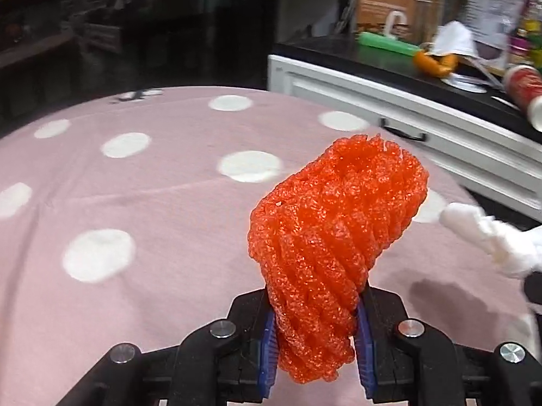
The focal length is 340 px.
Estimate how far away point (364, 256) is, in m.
0.093
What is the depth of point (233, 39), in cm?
131.8
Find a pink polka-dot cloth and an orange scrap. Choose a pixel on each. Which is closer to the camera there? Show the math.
Pink polka-dot cloth: at (97, 230), depth ≈ 26.2 cm
Orange scrap: at (321, 230), depth ≈ 8.6 cm
Depths: 8.6 < 26.2
Closer: orange scrap
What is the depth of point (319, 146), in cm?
43.0
